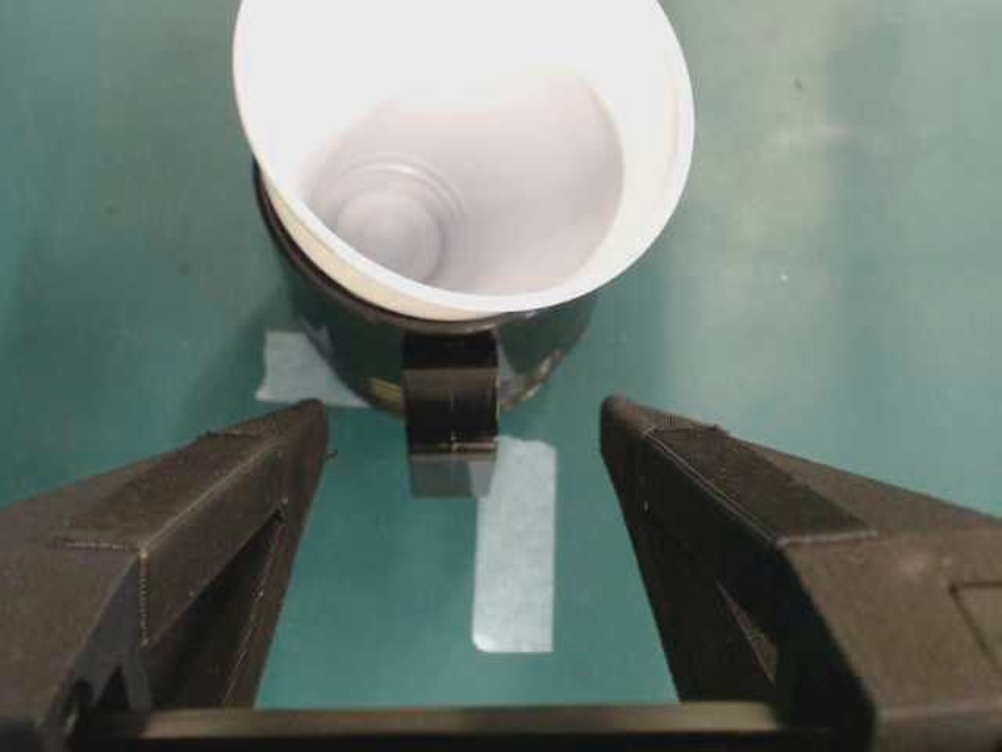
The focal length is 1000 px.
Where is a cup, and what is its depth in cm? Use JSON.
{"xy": [472, 160], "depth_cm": 22.3}
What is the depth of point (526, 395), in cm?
23.6
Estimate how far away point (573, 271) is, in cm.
18.6
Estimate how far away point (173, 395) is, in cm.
24.0
